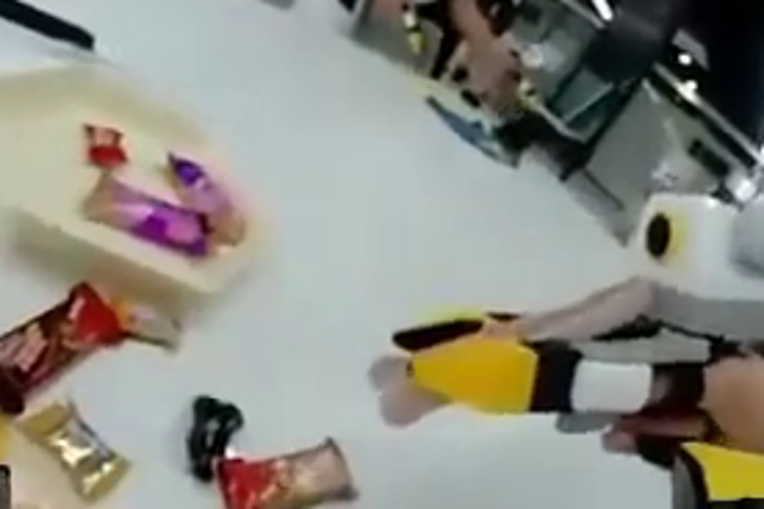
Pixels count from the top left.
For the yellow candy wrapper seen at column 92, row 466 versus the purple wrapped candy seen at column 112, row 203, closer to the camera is the yellow candy wrapper.
